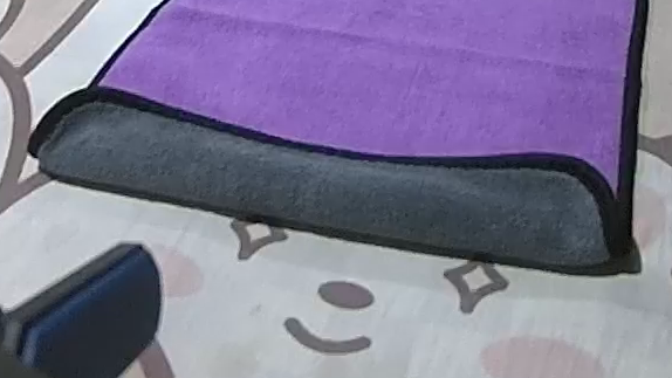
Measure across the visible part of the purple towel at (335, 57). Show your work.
Real span ~ 29.9 cm
Edge pixels: (127, 41), (637, 81)
Apparent span = sqrt((637 - 127)**2 + (81 - 41)**2) = 512 px
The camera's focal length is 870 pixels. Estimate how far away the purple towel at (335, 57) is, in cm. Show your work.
Distance from the camera = focal length * real span / apparent span = 870 * 29.9 / 512 = 50.8 cm
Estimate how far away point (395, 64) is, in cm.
48.4
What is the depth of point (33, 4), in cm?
54.6
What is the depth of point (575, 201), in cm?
37.4
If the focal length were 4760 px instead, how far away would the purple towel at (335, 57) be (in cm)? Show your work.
Distance from the camera = focal length * real span / apparent span = 4760 * 29.9 / 512 = 278.0 cm
